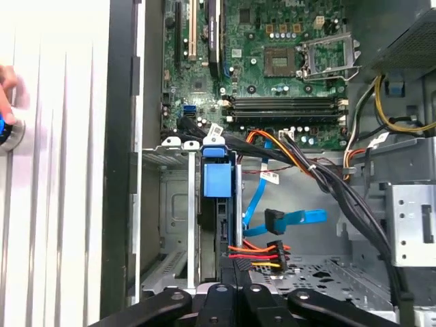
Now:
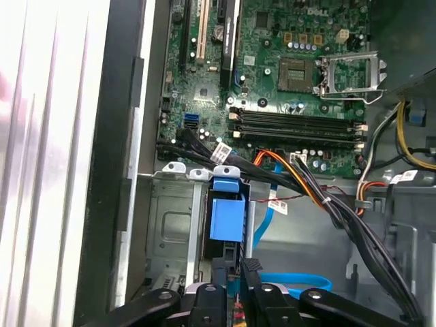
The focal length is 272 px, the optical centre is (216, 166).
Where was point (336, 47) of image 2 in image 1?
[315, 33]
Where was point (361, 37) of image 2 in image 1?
[336, 21]
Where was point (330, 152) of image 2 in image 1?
[316, 128]
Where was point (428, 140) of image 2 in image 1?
[409, 109]
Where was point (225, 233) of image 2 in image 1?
[216, 191]
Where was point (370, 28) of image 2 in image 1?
[345, 12]
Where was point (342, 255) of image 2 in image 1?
[337, 221]
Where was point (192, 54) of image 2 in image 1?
[185, 53]
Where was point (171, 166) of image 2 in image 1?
[169, 141]
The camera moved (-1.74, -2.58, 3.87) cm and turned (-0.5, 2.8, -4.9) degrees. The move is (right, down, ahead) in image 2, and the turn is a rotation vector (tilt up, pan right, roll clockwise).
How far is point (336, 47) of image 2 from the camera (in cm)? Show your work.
In image 1: (315, 33)
Lens distortion: small
With the camera's turn undone = (315, 33) rotated by (0.5, -2.8, 4.9) degrees = (311, 41)
Disparity in x = 311 - 336 = -25 px
Pixels from centre = 311 - 216 = 95 px
Depth = (focal length · move right - pixels from centre · move ahead) / disparity = (272 · (-1.74) - 95 · 3.87) / (-25) = (-473.28 - 367.65) / (-25) = -840.93 / (-25) = 33.6 cm
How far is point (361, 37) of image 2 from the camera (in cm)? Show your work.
In image 1: (336, 21)
Lens distortion: small
With the camera's turn undone = (336, 21) rotated by (0.5, -2.8, 4.9) degrees = (333, 31)
Disparity in x = 333 - 361 = -28 px
Pixels from centre = 333 - 216 = 117 px
Depth = (focal length · move right - pixels from centre · move ahead) / disparity = (272 · (-1.74) - 117 · 3.87) / (-28) = (-473.28 - 452.79) / (-28) = -926.07 / (-28) = 33.1 cm
